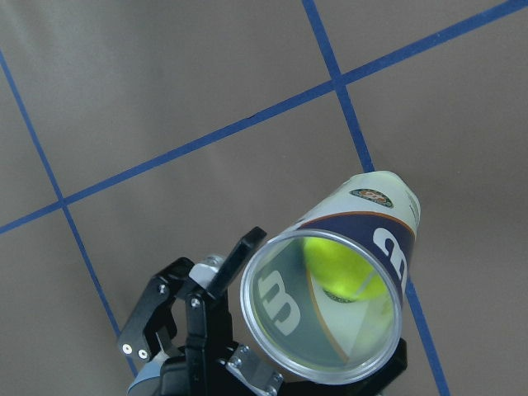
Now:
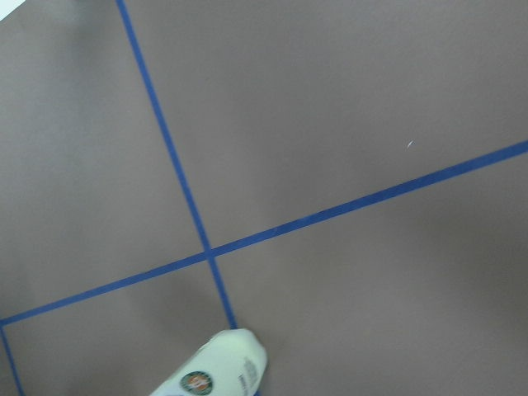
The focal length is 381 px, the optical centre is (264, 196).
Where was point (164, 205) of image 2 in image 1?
out of view
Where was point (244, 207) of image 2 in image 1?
out of view
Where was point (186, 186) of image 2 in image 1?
out of view
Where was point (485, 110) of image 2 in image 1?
out of view
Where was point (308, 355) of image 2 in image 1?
out of view
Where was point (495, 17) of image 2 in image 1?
out of view
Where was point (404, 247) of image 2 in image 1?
out of view
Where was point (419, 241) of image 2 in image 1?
out of view
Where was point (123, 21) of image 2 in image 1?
out of view
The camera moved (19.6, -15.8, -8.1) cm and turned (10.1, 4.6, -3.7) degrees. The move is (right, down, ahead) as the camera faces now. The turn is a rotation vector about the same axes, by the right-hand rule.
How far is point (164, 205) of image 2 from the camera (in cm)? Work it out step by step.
Same point in image 1: out of view, so can't triangulate
Depth ≈ 43.1 cm
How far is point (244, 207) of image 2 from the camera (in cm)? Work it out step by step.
Same point in image 1: out of view, so can't triangulate
Depth ≈ 40.2 cm
